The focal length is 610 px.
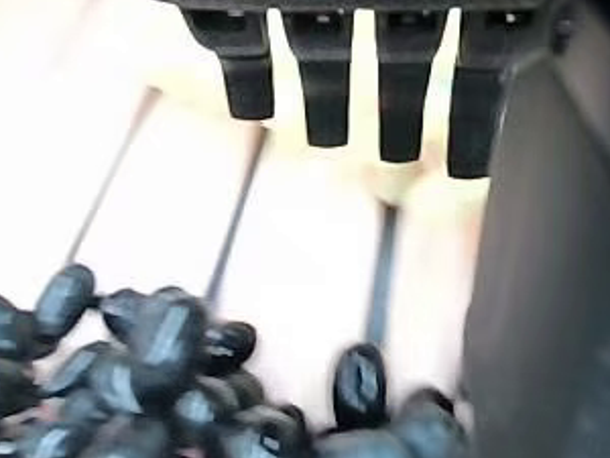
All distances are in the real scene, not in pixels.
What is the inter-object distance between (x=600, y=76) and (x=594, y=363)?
0.085ft

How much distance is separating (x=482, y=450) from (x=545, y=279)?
0.087ft

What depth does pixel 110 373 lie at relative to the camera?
0.608ft

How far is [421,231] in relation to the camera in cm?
23.0

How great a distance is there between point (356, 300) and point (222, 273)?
5.2 cm

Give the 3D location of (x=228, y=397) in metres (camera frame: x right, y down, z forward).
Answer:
(-0.021, 0.048, 0.181)

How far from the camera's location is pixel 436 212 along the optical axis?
0.758 feet

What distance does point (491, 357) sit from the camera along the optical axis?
7.4cm

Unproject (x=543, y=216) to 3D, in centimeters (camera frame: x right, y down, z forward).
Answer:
(2.4, -0.1, 6.1)

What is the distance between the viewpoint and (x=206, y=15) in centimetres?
11.2

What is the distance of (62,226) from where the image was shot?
25.8cm

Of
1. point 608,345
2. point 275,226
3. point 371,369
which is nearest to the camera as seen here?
point 608,345

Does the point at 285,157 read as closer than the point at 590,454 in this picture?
No

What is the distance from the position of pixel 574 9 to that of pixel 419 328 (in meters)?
0.165

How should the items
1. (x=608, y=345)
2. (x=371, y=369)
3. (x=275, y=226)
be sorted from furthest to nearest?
(x=275, y=226) → (x=371, y=369) → (x=608, y=345)

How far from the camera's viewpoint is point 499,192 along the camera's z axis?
0.073 meters

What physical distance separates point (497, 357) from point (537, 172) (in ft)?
0.076

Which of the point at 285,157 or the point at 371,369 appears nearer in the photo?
the point at 371,369

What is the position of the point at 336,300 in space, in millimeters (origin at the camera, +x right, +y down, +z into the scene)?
(12, 25, 223)

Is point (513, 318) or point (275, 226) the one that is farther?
point (275, 226)

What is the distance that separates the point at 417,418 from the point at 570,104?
128 mm

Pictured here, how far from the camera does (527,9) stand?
0.071 m

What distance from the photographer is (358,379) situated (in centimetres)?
17.9
